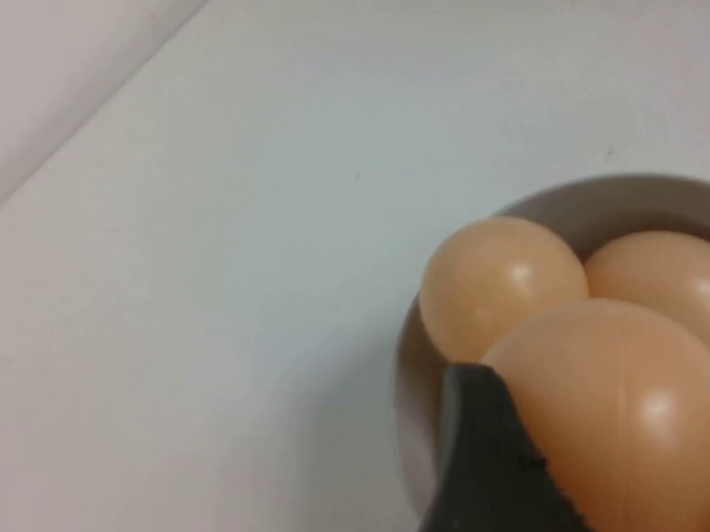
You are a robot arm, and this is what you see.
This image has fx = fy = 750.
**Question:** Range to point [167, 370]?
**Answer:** Roughly 30.1 centimetres from the viewpoint.

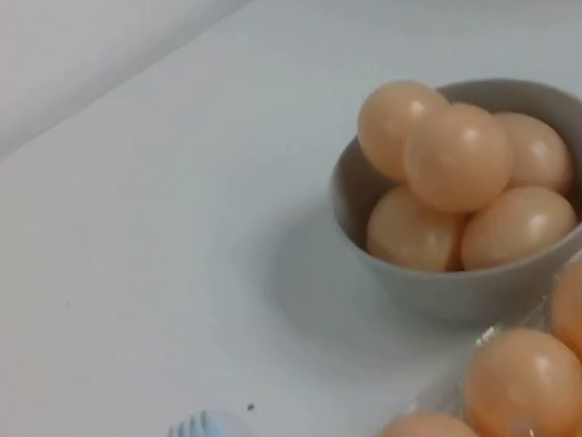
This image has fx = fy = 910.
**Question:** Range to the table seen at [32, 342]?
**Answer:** Roughly 50.5 centimetres from the viewpoint.

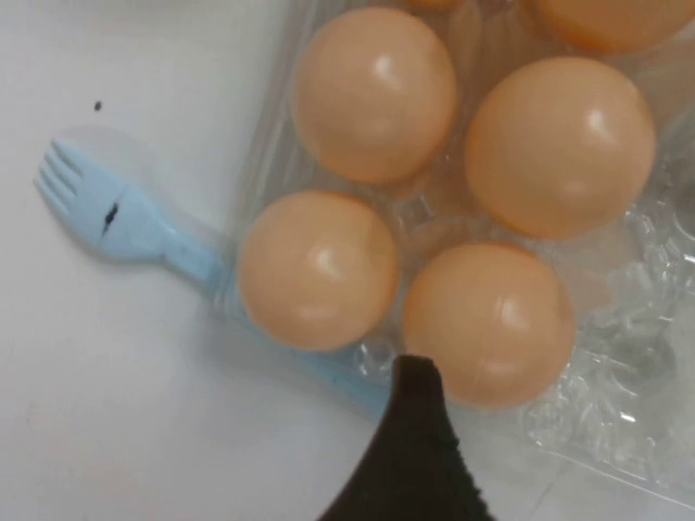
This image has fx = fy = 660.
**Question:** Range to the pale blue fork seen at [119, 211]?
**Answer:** Roughly 24.6 centimetres from the viewpoint.

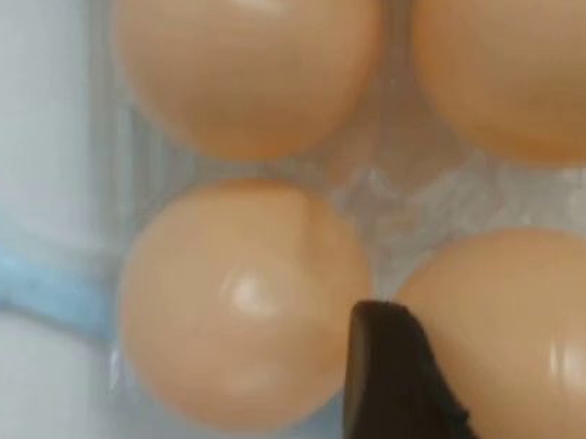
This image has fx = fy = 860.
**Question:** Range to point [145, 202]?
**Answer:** Roughly 21.3 centimetres from the viewpoint.

